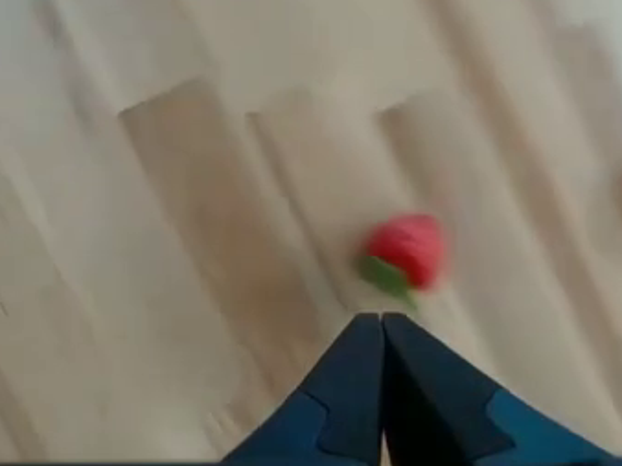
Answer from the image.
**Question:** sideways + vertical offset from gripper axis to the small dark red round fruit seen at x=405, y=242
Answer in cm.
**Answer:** right: 2.0 centimeters, down: 2.9 centimeters

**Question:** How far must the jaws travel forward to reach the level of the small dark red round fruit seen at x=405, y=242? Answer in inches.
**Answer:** 5.0 inches

